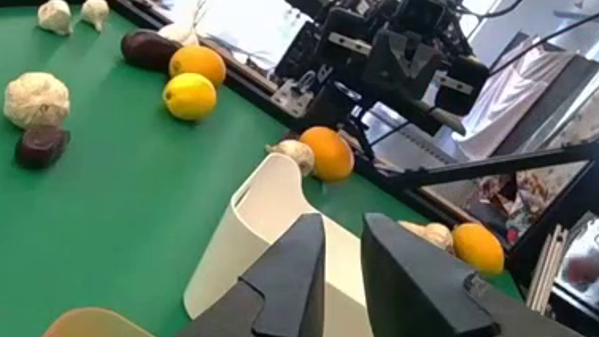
Which sits closer to the frame's right border: the whitish garlic-like bulb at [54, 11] or the yellow lemon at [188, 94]? the yellow lemon
If the yellow lemon were pushed to the right in the image, would it end up nearer the photo's centre? yes
Swinging the camera right or left: which one points it more away from the whitish garlic-like bulb? right
